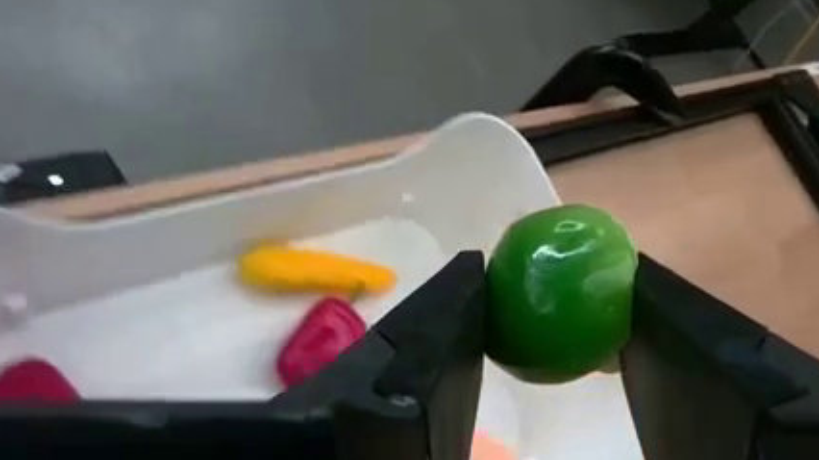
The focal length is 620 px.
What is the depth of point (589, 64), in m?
0.404
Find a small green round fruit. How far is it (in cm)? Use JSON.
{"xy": [560, 291], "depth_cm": 9.2}
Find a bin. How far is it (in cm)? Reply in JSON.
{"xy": [162, 303], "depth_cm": 22.8}
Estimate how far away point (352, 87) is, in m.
1.284
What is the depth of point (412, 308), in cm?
8.3
